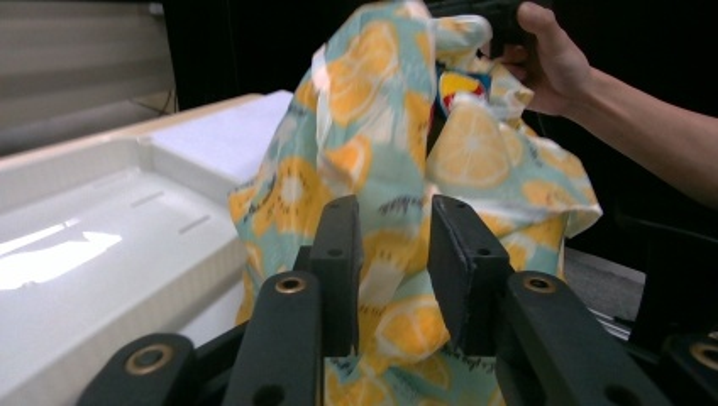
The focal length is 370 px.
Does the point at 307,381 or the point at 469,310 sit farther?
the point at 469,310

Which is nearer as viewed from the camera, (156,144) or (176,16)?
(156,144)

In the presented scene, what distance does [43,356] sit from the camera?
0.22m

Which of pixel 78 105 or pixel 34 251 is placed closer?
pixel 34 251

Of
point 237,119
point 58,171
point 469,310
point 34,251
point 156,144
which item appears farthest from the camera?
point 237,119

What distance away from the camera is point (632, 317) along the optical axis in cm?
132.7

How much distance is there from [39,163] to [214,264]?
0.20 m

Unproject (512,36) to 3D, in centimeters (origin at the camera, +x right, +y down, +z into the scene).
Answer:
(13.9, -15.1, 33.1)

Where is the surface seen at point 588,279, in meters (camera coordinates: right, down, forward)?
(0.920, 0.309, 1.466)

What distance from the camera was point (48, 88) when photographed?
1369 mm

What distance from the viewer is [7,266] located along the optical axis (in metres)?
0.27

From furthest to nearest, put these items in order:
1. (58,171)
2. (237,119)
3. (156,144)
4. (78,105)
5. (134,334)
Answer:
(78,105) → (237,119) → (156,144) → (58,171) → (134,334)

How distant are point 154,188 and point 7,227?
0.12 m

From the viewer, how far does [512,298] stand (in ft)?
0.21

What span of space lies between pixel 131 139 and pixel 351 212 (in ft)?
1.25

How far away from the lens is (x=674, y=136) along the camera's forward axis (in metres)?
0.35

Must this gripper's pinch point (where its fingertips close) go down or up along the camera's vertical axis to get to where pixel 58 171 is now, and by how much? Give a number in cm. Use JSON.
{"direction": "up", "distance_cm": 3.7}

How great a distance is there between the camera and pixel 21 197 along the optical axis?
12.54 inches

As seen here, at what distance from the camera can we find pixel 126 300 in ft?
0.86

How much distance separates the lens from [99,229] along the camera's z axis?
1.032 ft

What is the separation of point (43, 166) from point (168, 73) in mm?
1695

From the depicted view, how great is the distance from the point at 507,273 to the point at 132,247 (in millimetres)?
318

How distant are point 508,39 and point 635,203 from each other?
262 millimetres

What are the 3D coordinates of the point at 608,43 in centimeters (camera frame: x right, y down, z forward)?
(69.5, -44.7, 101.5)

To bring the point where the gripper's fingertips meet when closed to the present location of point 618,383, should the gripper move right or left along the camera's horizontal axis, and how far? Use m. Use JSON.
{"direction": "right", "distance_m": 0.023}

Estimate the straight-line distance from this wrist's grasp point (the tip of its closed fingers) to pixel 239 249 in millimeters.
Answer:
203

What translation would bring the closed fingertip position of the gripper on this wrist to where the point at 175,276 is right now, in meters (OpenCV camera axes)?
(-0.131, 0.041, 0.127)
